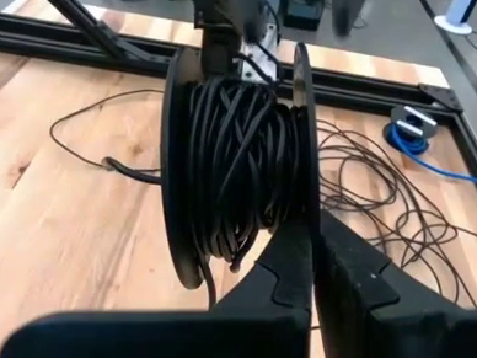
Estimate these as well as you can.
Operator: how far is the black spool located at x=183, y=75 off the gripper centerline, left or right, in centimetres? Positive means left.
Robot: +3.6
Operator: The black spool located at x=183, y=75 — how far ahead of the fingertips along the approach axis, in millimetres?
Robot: 20
